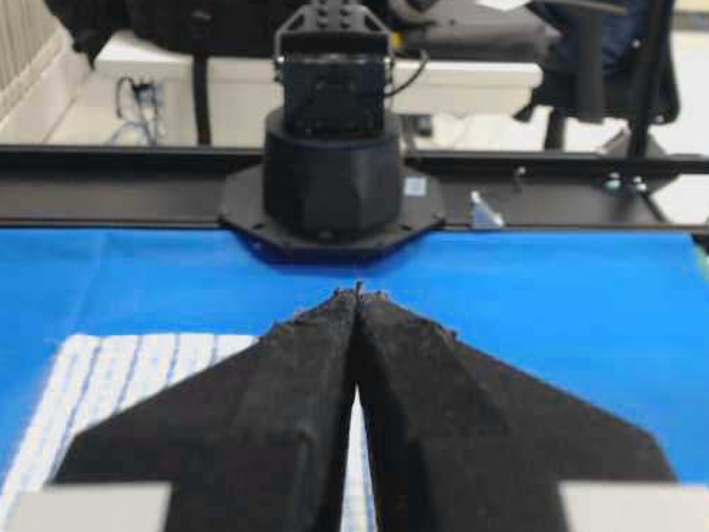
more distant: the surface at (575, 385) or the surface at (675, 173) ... The surface at (675, 173).
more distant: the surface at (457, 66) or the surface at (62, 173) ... The surface at (457, 66).
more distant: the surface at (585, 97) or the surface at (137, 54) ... The surface at (585, 97).
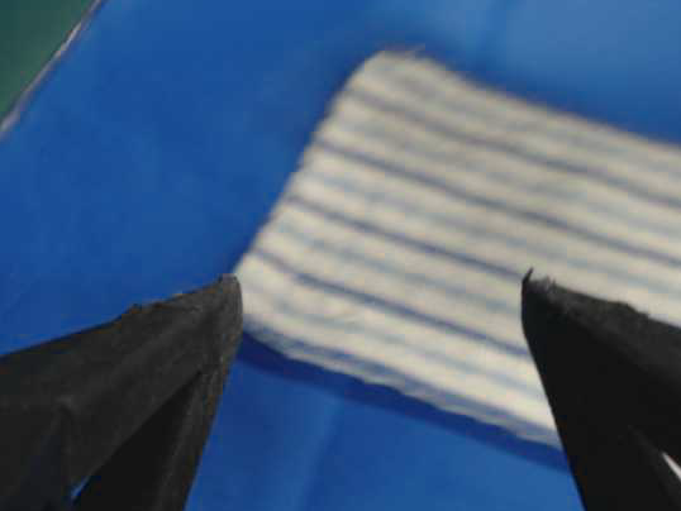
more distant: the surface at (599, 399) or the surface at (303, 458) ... The surface at (303, 458).
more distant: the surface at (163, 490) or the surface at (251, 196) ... The surface at (251, 196).
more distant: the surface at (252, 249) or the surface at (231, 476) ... The surface at (252, 249).
